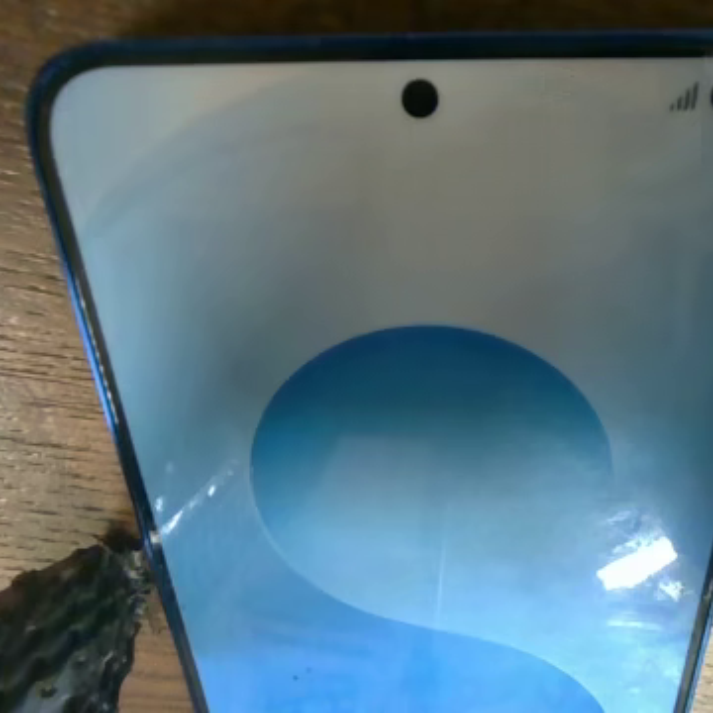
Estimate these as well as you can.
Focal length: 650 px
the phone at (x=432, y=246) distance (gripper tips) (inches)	2.1
